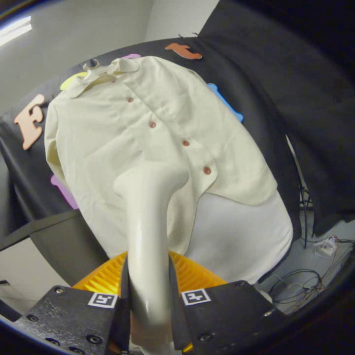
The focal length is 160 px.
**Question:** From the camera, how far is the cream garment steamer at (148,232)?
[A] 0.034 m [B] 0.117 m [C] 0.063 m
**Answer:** [B] 0.117 m

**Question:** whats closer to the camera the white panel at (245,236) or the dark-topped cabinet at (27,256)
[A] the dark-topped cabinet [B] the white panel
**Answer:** [A] the dark-topped cabinet

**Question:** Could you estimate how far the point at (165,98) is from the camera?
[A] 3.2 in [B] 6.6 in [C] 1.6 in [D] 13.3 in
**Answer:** [D] 13.3 in

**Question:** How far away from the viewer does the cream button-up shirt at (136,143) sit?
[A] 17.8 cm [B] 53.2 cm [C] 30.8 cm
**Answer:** [C] 30.8 cm

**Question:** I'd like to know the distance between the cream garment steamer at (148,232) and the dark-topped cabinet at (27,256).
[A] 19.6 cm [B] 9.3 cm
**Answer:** [A] 19.6 cm

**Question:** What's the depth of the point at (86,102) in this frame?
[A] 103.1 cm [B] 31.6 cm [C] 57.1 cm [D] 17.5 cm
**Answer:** [B] 31.6 cm

